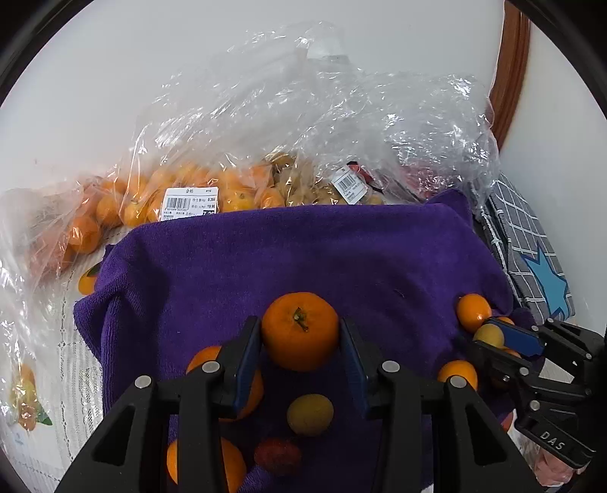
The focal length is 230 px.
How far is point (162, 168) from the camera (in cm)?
18.8
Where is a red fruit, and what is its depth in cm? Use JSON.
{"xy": [277, 456], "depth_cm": 8.5}
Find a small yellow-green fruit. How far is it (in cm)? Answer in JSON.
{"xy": [310, 411], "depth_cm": 10.1}
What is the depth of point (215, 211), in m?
0.185
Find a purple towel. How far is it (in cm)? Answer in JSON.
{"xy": [180, 286], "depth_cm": 15.7}
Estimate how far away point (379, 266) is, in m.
0.196
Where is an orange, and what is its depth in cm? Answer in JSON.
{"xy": [300, 325], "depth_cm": 10.5}
